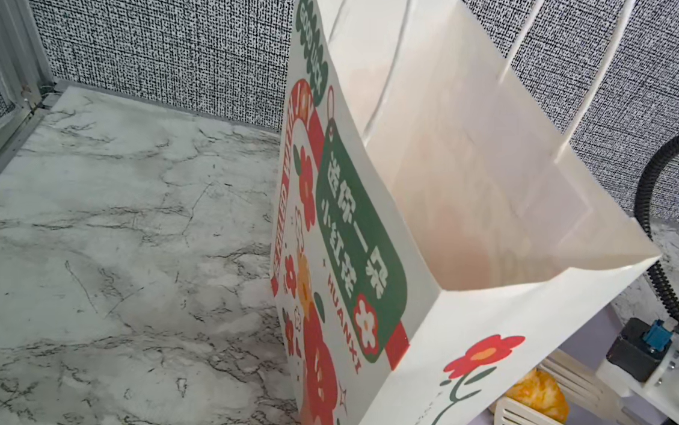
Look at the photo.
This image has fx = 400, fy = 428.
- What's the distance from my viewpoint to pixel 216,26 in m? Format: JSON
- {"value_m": 0.536}
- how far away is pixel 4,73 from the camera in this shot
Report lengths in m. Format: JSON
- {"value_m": 0.541}
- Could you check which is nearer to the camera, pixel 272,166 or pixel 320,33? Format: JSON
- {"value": "pixel 320,33"}
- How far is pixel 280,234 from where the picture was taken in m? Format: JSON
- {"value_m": 0.354}
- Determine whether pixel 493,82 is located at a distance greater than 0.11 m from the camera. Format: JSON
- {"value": true}
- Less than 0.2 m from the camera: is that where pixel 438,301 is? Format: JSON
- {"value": true}
